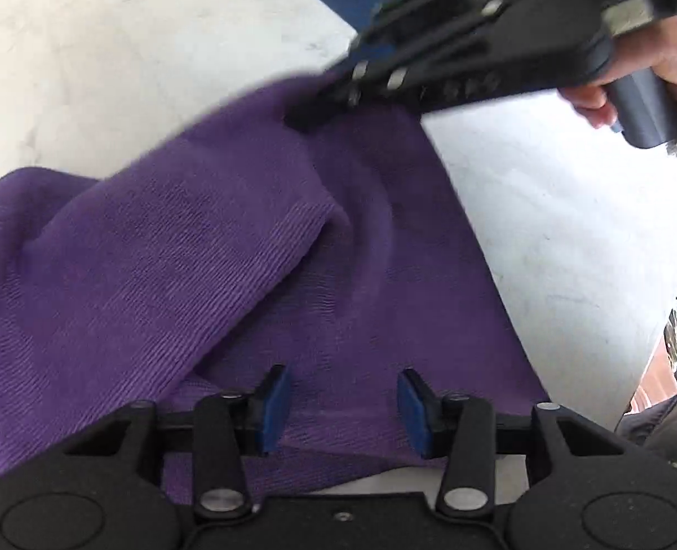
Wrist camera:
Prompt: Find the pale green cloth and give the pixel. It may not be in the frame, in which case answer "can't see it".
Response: can't see it

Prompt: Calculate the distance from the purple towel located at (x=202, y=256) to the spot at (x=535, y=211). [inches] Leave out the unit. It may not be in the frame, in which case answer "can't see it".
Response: 7.7

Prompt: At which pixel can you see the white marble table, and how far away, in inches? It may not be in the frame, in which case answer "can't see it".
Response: (x=57, y=40), 7.3 inches

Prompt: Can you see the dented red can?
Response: Nope

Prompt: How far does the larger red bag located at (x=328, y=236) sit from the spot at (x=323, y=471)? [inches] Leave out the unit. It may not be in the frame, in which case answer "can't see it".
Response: can't see it

